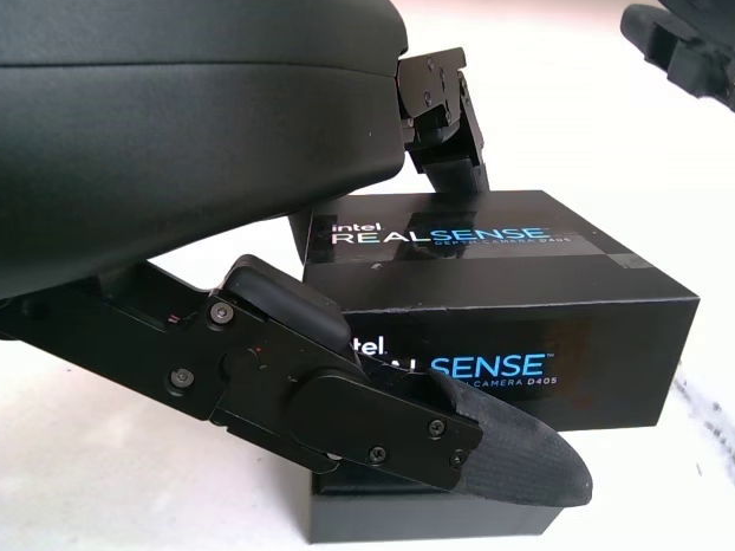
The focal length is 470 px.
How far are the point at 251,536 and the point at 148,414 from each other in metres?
0.068

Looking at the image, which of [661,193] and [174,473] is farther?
[661,193]

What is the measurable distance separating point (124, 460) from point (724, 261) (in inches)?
15.59

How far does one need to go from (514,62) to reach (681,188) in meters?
0.221

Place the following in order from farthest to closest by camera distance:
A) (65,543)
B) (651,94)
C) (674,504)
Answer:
(651,94) → (674,504) → (65,543)

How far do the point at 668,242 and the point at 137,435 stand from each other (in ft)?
1.200

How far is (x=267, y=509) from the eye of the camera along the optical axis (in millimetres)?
174

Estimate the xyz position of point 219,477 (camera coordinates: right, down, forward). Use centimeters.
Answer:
(-5.7, 7.8, 17.8)

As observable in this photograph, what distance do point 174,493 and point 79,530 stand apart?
0.103 feet

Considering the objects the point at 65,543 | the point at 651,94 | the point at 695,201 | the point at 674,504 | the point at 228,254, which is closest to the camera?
the point at 65,543

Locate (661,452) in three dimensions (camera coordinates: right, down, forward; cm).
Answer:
(14.0, 8.4, 22.0)

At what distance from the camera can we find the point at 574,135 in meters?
0.448

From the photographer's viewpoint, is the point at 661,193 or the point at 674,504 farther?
the point at 661,193

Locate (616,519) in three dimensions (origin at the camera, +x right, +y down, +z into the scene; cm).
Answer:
(10.4, 10.2, 19.4)

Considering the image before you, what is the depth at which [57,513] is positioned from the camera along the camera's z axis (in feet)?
0.535

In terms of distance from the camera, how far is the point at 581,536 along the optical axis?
0.611 feet

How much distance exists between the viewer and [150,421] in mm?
193

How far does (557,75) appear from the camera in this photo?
20.44 inches

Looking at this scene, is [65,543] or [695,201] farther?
[695,201]

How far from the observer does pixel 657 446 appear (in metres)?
0.222

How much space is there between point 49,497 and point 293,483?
0.088m

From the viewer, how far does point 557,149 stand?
0.422 meters

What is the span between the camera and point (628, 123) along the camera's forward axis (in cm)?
48.7
